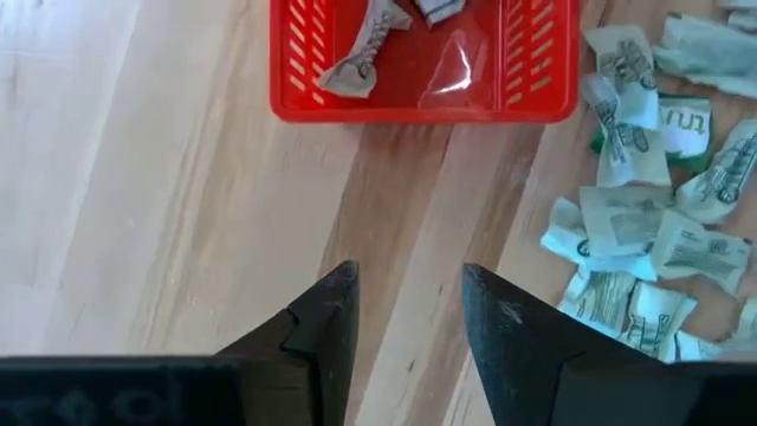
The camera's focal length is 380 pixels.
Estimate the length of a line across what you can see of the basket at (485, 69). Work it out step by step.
Physical size: about 11.3 cm
Edges: (270, 61), (577, 61)
Size in the image = 577 - 270 = 307 px
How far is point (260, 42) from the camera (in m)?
0.201
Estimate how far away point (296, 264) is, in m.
0.203
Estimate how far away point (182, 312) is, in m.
0.206
